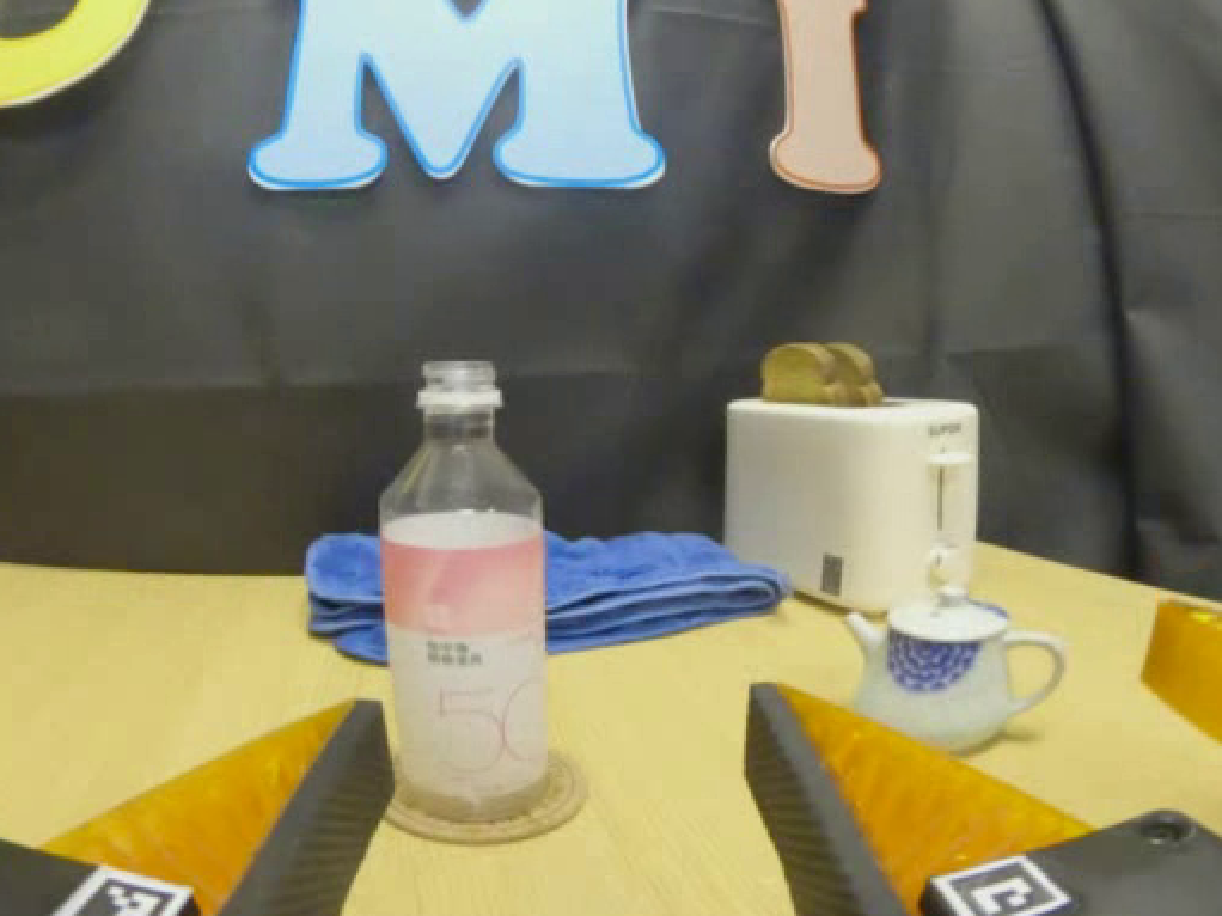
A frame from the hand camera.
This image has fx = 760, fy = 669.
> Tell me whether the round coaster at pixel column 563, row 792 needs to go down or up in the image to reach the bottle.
Up
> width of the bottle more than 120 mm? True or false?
False
